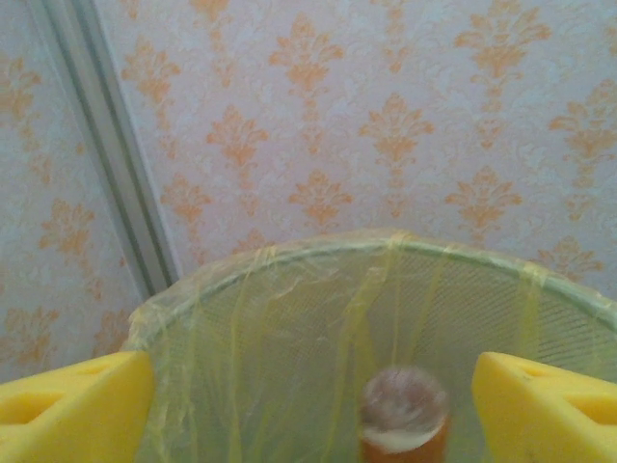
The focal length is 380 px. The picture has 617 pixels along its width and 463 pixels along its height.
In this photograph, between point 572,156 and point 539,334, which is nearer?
point 539,334

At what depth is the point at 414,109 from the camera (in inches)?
11.65

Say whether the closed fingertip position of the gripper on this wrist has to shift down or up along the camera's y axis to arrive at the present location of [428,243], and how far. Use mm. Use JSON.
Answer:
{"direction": "up", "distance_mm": 25}

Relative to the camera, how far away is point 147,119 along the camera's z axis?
1.167ft

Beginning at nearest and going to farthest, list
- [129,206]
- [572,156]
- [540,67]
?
[540,67], [572,156], [129,206]

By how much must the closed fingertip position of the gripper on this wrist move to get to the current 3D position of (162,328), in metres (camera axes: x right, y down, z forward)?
(-0.083, 0.020, 0.114)

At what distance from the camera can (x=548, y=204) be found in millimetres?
303

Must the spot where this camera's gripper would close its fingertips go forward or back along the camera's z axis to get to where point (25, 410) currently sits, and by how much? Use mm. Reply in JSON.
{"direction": "back", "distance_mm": 22}

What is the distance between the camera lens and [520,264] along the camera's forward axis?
226 millimetres

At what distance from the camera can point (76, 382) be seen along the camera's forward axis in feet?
0.238

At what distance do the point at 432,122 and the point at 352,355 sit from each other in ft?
0.630

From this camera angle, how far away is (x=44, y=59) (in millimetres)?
309

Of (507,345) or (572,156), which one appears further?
(572,156)

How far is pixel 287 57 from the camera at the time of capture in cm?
30.1

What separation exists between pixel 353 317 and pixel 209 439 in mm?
124

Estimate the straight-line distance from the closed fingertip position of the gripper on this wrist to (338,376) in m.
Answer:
0.216

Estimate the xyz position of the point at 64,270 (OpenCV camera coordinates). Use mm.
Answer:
(-223, 38, 335)

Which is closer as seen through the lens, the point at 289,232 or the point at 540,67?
the point at 540,67

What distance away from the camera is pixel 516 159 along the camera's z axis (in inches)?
11.57

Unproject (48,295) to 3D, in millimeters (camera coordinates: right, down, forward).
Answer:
(-227, 58, 322)

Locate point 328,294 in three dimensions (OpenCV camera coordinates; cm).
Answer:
(1.1, 4.7, 27.0)

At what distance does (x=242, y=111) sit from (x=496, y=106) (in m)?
0.205

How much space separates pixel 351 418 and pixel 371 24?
1.013 feet

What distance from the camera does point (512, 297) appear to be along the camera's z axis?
22.5 centimetres

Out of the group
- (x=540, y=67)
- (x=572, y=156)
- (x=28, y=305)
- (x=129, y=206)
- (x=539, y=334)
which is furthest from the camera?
(x=129, y=206)

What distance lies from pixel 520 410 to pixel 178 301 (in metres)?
0.189

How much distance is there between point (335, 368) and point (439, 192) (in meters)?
0.169
